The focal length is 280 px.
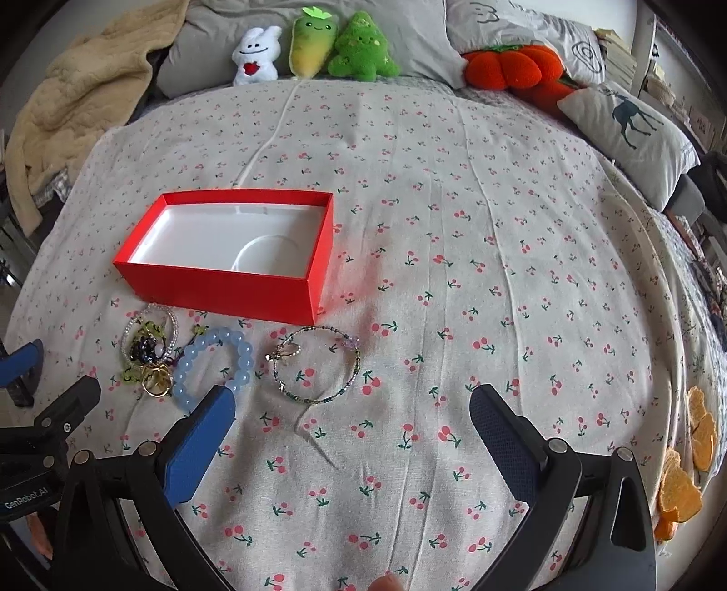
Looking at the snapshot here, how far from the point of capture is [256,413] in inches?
6.75

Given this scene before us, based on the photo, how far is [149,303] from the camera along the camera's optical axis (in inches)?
8.33

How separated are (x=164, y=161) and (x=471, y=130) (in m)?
0.505

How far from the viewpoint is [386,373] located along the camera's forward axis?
189mm

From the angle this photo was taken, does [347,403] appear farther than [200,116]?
No

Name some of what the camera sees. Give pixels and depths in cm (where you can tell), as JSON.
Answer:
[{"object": "light blue bead bracelet", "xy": [214, 364]}, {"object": "thin beaded bracelet", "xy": [318, 364]}, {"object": "bedspread", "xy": [500, 273], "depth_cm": 23.3}]

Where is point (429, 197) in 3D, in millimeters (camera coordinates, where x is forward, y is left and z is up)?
(285, -82, 121)

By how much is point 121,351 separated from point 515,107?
854 mm

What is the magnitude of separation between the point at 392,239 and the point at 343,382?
140 mm

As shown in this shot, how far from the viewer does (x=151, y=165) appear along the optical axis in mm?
332

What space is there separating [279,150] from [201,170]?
0.113 m

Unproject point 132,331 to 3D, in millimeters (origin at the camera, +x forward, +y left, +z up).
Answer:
(195, 206, -22)

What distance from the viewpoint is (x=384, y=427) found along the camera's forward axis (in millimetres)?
165

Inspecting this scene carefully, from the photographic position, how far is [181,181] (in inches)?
11.92

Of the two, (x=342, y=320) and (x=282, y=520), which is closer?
(x=282, y=520)

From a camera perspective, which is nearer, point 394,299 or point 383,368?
point 383,368

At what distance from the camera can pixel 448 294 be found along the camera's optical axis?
8.65 inches

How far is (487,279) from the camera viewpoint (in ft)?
0.751
